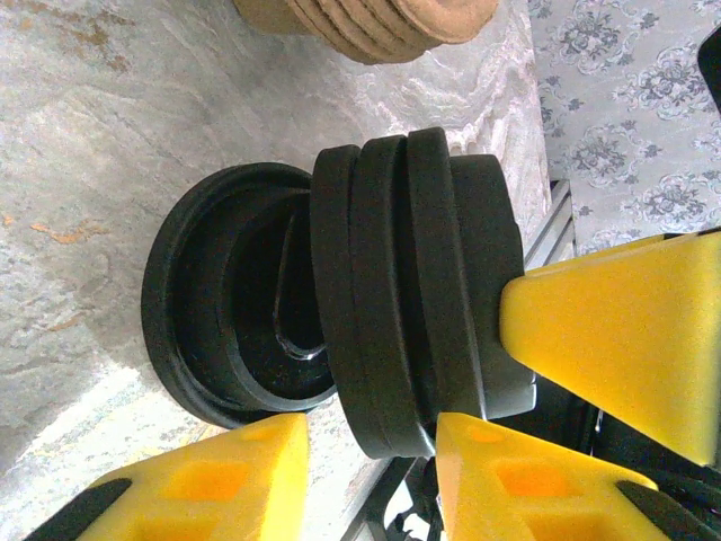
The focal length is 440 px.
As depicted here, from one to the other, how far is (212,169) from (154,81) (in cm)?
2.8

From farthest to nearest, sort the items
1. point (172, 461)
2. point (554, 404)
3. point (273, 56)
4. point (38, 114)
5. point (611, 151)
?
point (611, 151)
point (554, 404)
point (273, 56)
point (38, 114)
point (172, 461)

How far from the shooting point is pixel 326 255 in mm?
103

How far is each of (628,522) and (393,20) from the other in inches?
4.09

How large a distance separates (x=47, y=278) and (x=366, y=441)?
8.7 cm

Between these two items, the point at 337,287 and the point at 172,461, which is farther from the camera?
the point at 337,287

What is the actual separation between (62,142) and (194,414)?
7.8 cm

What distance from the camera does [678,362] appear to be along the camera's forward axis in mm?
63

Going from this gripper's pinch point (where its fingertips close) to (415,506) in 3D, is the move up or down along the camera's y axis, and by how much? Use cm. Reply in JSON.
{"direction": "down", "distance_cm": 8.4}

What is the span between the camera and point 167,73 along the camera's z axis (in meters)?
0.123

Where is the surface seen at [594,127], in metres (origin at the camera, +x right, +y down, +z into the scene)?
(0.232, -0.146, 0.446)

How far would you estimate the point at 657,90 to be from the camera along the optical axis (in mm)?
403

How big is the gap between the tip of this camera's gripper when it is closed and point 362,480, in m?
0.123

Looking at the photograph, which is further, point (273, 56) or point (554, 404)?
point (554, 404)

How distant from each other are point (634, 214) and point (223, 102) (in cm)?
46.4

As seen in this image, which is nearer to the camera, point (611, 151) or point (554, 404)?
point (554, 404)

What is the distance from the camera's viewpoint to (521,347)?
0.288ft

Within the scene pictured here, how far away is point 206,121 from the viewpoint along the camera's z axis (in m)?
0.133

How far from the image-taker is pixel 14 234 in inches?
3.79

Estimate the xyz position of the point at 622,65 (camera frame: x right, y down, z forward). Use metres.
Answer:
(0.240, -0.192, 0.408)

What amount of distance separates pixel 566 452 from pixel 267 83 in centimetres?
14.0

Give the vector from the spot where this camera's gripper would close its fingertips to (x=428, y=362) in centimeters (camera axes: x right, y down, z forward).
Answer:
(1.3, -1.4, 0.9)

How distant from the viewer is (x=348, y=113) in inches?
7.27

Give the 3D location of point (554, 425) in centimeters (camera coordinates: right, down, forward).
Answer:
(9.6, 7.8, 22.3)

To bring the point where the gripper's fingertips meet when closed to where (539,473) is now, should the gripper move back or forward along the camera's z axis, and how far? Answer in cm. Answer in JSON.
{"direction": "back", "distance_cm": 2.3}

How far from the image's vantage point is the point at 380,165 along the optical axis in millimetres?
106

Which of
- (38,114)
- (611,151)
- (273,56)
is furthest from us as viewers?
(611,151)
